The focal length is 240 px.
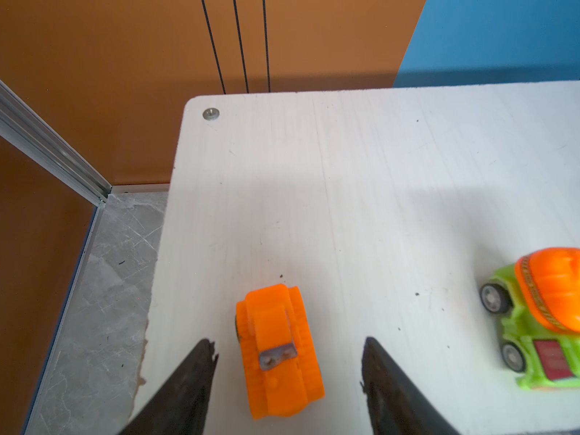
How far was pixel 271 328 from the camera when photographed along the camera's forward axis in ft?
0.282

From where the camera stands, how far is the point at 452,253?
0.437 feet

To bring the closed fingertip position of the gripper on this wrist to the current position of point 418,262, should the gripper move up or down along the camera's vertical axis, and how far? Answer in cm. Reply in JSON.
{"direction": "up", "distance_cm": 2.7}

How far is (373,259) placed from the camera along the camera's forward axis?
131 millimetres

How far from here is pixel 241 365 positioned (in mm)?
109

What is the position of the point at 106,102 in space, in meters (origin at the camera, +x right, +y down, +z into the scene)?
(-0.301, -0.177, 0.393)

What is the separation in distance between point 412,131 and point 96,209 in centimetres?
65.1

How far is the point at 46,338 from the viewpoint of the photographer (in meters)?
0.426

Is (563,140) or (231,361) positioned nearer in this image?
(231,361)

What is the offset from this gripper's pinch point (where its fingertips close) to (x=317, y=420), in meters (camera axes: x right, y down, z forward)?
(0.013, 0.029, 0.007)

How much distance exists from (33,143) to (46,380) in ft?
1.231

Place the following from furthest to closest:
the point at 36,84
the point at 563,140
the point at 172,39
the point at 36,84
the point at 172,39
the point at 563,140

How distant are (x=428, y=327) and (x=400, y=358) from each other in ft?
0.065

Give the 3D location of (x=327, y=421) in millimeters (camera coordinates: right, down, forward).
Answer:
(15, 78, 101)

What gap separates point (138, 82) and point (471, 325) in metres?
0.471

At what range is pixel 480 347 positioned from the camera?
0.114 metres

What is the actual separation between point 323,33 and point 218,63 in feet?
0.504

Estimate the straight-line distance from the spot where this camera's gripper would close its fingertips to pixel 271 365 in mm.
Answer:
10

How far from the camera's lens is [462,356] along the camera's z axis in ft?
0.369

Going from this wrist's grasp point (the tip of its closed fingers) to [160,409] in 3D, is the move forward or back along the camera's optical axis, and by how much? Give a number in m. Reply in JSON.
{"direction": "back", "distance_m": 0.033}

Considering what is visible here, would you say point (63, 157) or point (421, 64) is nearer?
point (421, 64)

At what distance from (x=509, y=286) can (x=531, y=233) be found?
5.1 cm

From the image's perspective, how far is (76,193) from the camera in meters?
0.520

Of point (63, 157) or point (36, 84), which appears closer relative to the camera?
point (36, 84)

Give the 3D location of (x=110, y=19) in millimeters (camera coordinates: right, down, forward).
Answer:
(-222, -229, 294)

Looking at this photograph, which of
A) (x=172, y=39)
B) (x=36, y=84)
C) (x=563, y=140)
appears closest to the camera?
(x=563, y=140)

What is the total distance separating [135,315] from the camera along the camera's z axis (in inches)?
17.44
